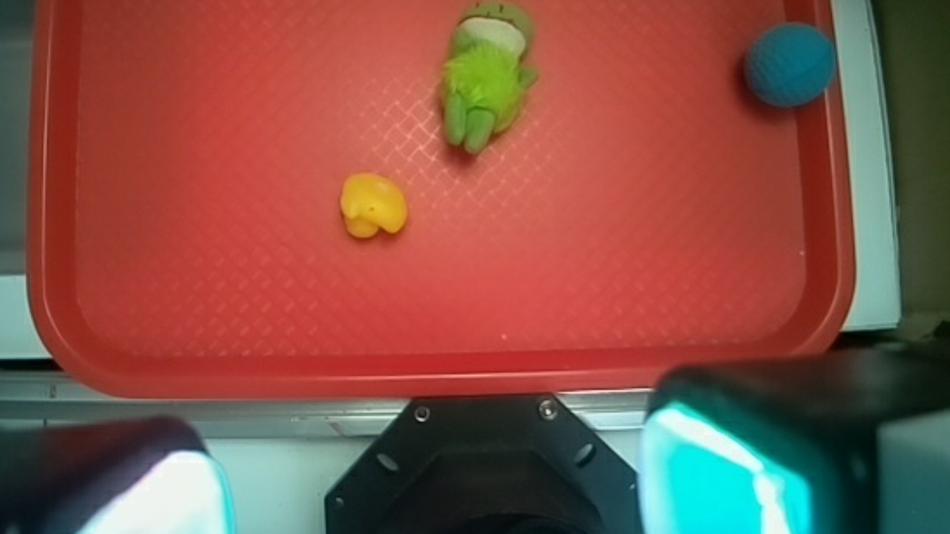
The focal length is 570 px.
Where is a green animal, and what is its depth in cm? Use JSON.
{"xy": [486, 77], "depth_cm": 25.5}
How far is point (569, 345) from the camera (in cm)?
28.3
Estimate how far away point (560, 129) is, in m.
0.290
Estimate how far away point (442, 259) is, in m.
0.284
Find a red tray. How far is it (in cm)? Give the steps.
Pixel: (89, 328)
Opposite edges: (32, 112), (839, 112)
Size in the image = 839 - 32 = 807 px
Real size: about 40.5 cm
Depth = focal length * real size / size in the image = 570 * 40.5 / 807 = 28.6 cm
